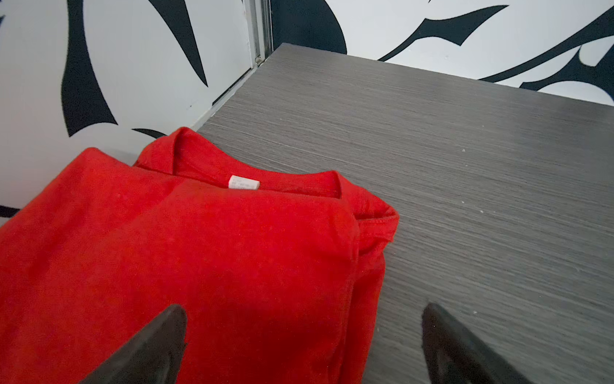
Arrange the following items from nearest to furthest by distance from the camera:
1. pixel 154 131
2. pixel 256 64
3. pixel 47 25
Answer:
1. pixel 47 25
2. pixel 154 131
3. pixel 256 64

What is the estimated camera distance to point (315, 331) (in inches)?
5.04

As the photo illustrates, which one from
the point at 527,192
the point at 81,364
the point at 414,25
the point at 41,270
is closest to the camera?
the point at 81,364

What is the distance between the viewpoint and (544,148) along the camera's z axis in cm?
26.5

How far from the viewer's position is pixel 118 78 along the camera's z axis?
237mm

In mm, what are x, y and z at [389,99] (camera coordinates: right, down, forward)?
(105, -111, 312)

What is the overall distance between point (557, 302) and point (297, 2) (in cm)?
45.5

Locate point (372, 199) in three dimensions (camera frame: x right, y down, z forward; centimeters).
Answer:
(5.2, 0.5, 19.8)

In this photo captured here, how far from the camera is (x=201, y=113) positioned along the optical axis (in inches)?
14.47

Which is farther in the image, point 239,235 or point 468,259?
point 468,259

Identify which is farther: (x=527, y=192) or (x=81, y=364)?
(x=527, y=192)

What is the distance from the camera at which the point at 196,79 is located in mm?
337

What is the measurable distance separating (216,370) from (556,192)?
302mm

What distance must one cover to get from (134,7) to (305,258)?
28.3 cm

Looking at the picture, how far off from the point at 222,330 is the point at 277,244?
49 millimetres

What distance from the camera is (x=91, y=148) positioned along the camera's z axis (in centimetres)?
19.5

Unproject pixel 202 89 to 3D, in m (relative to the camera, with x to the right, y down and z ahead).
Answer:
(-0.155, -0.143, 0.353)

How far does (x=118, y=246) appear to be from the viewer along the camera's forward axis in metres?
0.147

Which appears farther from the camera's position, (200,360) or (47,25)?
(47,25)

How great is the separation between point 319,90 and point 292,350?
0.282m

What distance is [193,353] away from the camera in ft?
0.404

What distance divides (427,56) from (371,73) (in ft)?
0.347

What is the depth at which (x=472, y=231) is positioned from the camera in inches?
7.93
